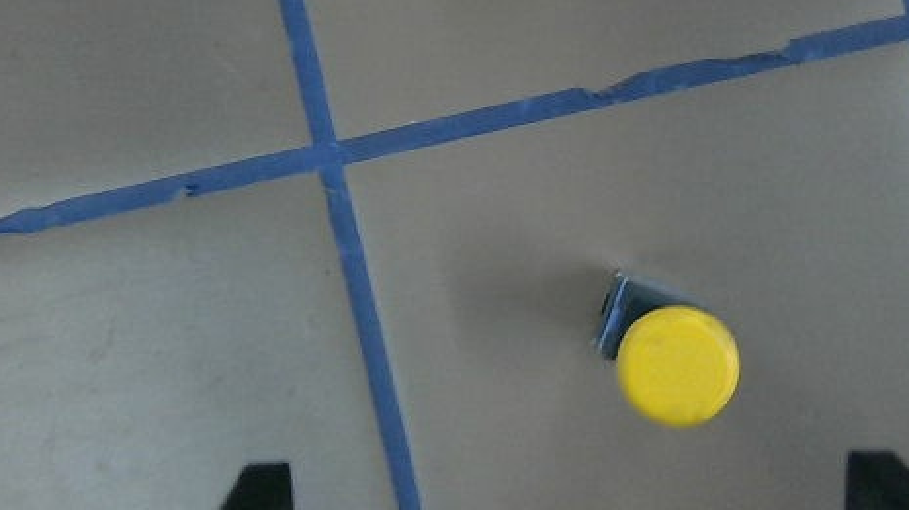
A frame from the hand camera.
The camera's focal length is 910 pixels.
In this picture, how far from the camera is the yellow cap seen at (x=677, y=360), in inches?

About 11.3in.

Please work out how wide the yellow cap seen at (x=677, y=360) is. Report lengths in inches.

About 1.5in.

